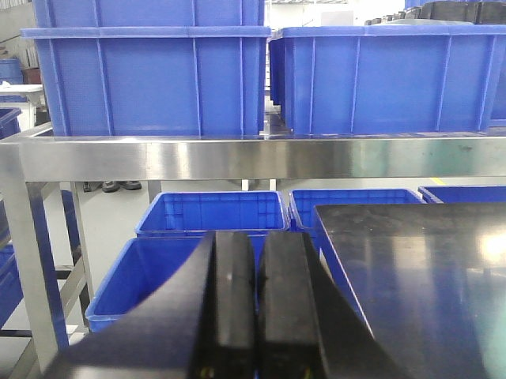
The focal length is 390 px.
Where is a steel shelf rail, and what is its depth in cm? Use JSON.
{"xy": [35, 157], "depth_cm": 55.4}
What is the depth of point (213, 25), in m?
0.56
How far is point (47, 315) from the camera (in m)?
0.64
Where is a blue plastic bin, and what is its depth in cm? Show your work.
Pixel: (175, 80)
Endpoints: (45, 82), (264, 81)
Size in the image = sqrt((264 - 45)**2 + (82 - 81)**2) = 219 px
Physical size ~ 31.6 cm
Depth = focal length * physical size / size in the image = 390 * 31.6 / 219 = 56.3 cm
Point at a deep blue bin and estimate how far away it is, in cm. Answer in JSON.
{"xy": [13, 286], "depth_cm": 116.8}
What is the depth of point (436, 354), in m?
0.31
